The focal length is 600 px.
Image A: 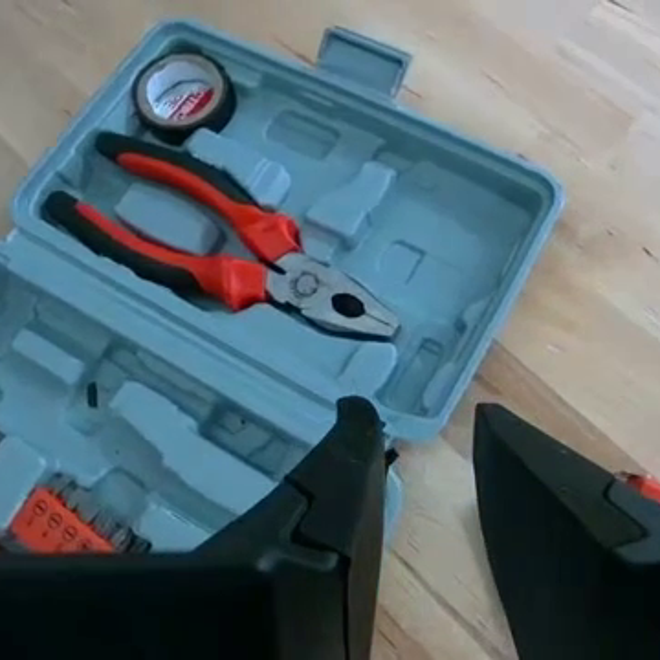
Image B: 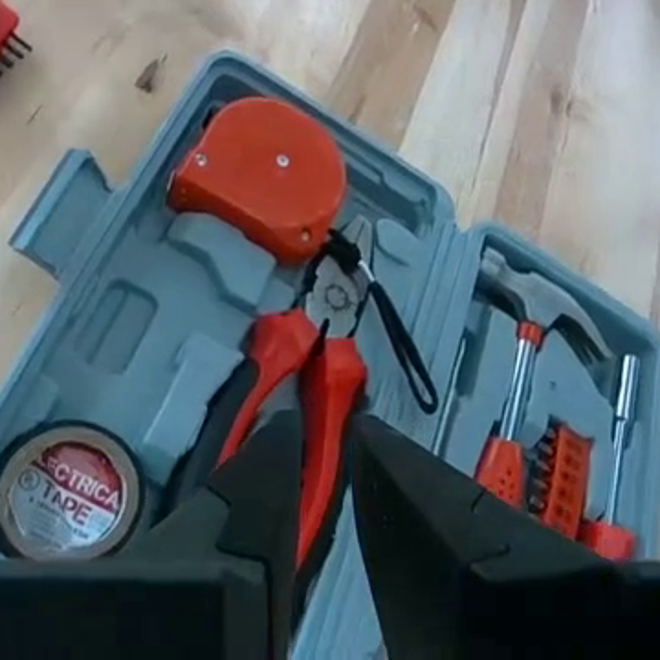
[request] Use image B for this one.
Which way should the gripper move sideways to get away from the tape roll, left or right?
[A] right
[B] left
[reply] [A] right
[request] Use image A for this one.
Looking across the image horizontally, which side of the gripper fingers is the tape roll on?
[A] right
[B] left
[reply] [B] left
